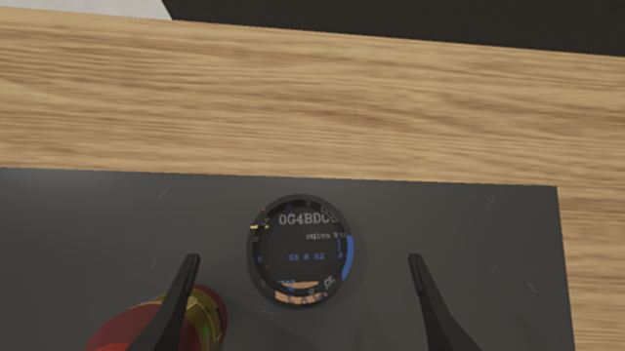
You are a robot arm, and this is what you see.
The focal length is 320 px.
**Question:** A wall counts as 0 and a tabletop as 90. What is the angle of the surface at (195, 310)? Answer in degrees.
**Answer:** 0 degrees

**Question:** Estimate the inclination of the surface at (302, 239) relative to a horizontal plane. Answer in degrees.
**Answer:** 0 degrees

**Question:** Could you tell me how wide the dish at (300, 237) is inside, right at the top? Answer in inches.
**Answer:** 2.3 inches

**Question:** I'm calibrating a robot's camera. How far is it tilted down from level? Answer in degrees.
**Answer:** 79 degrees

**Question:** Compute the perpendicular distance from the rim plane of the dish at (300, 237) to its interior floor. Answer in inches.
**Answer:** 0.3 inches

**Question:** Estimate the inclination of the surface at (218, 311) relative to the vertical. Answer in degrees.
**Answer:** 0 degrees

